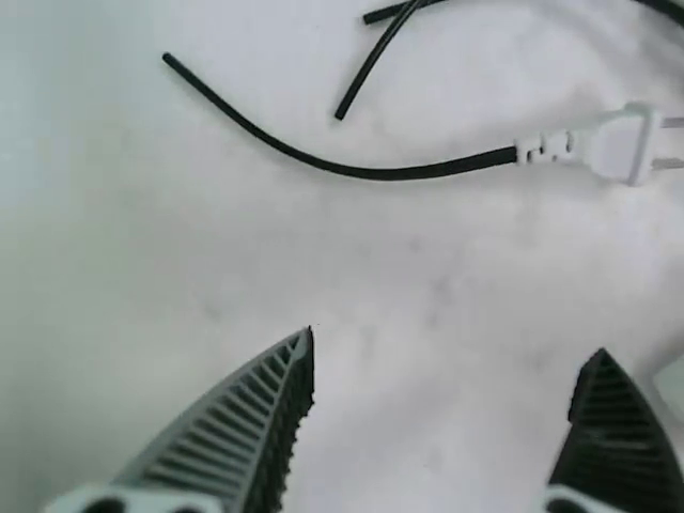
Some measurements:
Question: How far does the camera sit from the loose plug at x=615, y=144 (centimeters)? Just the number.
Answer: 13.4

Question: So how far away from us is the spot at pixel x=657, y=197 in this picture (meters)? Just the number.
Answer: 0.145

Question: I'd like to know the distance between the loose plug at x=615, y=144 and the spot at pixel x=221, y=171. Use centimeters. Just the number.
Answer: 11.5

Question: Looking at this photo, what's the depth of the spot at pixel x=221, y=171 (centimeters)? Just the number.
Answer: 15.6

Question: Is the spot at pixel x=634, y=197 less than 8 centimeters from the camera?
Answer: No.

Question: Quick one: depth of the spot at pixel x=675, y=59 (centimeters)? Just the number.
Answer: 14.3

